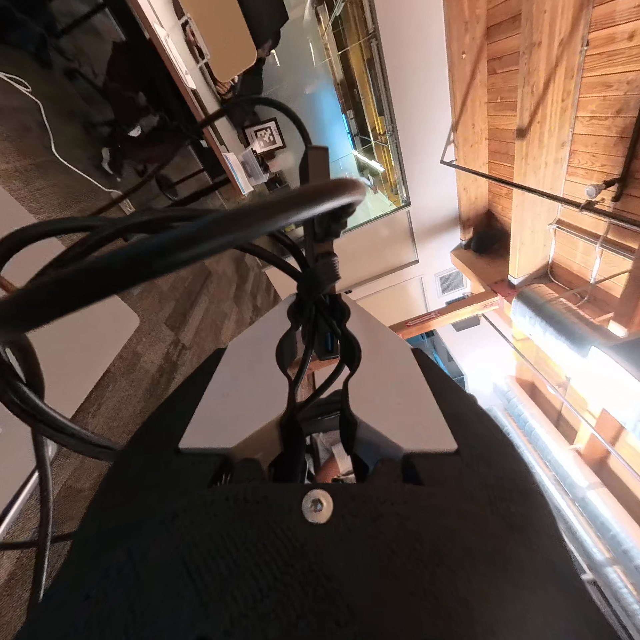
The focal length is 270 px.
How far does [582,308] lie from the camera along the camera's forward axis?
2795mm

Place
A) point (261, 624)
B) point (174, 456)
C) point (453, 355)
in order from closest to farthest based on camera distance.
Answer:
1. point (261, 624)
2. point (174, 456)
3. point (453, 355)

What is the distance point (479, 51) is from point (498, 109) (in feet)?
1.97

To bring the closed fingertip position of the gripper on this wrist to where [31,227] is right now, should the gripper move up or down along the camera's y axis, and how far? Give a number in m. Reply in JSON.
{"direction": "up", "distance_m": 0.019}

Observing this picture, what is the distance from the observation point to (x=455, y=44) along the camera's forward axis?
2.79m

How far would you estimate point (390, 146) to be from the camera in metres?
3.48

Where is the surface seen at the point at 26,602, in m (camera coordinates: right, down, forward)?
(-0.921, 0.889, 0.844)

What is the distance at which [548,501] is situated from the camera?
12.295 ft

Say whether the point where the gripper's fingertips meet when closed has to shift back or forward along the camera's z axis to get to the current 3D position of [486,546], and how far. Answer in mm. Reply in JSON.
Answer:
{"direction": "back", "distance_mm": 108}

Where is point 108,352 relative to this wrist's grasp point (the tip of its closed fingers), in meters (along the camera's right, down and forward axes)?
(-0.491, 0.089, 0.470)

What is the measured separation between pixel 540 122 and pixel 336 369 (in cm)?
322.5

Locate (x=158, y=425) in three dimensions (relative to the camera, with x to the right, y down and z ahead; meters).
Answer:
(-0.042, 0.027, 0.069)

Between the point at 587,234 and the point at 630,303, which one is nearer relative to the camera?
the point at 630,303

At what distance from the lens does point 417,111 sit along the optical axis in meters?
3.18

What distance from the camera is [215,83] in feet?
5.70

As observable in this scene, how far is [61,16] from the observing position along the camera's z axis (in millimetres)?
1880

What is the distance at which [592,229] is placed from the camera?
95.57 inches

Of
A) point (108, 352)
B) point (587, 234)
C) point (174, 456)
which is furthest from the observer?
point (587, 234)

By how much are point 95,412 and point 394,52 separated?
4081mm

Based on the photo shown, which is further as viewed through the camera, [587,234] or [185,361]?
[587,234]

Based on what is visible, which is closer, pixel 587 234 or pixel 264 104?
pixel 264 104

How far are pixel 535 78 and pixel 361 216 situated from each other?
2207 millimetres

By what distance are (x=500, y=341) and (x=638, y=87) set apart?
10.894ft

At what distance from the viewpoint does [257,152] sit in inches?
90.26

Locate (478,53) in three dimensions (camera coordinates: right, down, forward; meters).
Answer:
(1.676, -2.821, 2.846)

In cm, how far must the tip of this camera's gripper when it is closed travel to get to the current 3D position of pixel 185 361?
201.3

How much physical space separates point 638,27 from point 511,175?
1.56 meters
